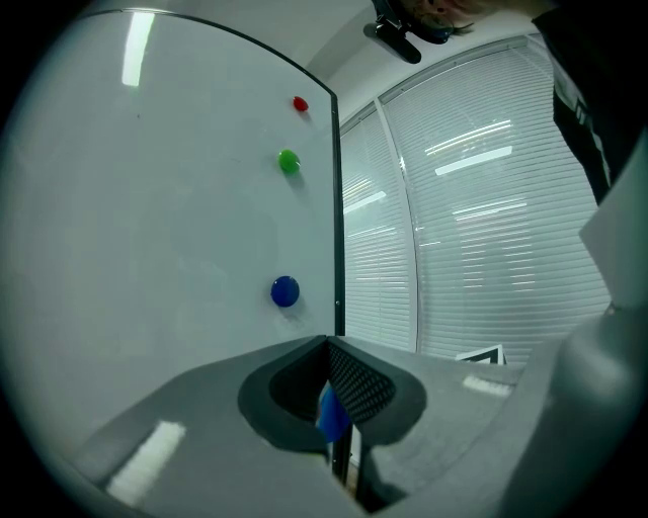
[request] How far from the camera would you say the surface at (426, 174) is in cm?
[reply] 47.6
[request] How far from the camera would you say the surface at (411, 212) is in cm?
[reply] 52.3
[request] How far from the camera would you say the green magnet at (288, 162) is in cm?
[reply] 14.4
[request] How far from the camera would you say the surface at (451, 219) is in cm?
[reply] 41.7
